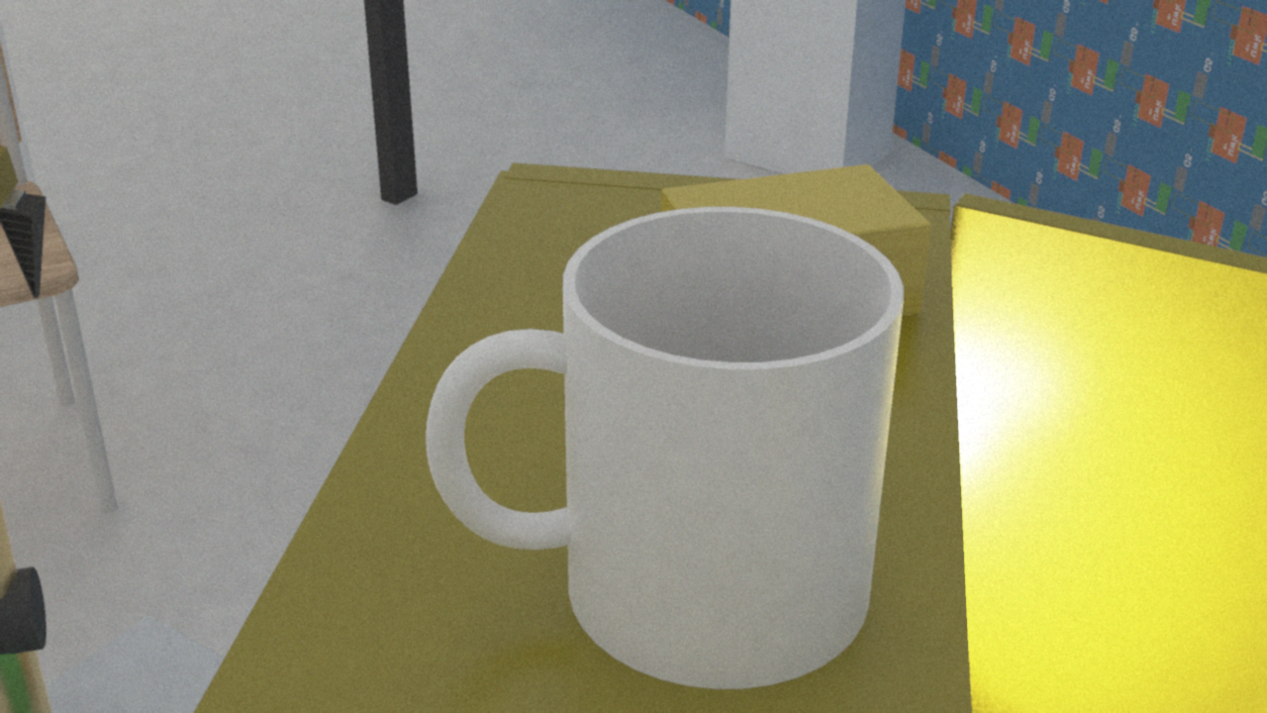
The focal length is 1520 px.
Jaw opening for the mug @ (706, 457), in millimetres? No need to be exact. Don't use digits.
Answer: one hundred seventeen millimetres
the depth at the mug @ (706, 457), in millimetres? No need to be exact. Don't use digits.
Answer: three hundred sixty millimetres
